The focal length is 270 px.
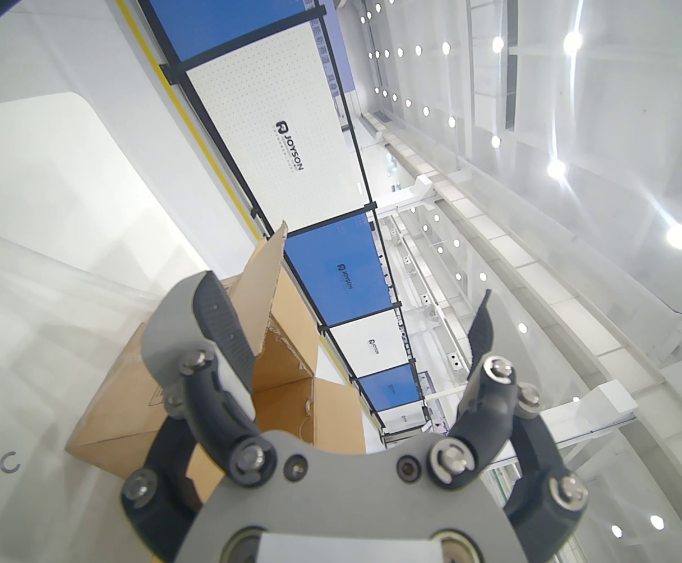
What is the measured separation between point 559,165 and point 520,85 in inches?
104.94

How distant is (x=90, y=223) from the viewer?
37.3 cm

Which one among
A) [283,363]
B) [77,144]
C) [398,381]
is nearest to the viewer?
[77,144]

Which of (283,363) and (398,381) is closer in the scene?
(283,363)

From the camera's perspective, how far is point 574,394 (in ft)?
22.338

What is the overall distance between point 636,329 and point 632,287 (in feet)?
3.674

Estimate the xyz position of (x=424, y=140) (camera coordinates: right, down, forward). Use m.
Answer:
(3.592, -6.125, 11.289)

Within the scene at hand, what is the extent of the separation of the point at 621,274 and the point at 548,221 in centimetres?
236.5

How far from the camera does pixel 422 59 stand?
992.3cm

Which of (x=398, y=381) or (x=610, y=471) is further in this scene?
(x=610, y=471)

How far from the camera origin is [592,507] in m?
6.505

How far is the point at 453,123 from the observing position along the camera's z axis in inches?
378.80

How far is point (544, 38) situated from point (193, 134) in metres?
9.093

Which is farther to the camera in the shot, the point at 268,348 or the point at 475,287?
the point at 475,287

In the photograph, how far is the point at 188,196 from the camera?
173.8 cm

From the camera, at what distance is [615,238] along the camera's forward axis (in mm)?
6162

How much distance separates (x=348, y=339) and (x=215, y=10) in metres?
3.578

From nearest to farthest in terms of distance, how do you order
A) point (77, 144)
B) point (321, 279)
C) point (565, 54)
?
point (77, 144)
point (321, 279)
point (565, 54)

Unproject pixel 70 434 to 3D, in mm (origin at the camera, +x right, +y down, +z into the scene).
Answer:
(-295, 166, 280)

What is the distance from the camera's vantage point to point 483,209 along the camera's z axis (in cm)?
966.5

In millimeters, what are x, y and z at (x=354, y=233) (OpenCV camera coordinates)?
(142, -497, 2789)

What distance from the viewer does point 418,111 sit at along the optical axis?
36.906 feet

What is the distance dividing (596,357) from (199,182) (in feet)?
30.202
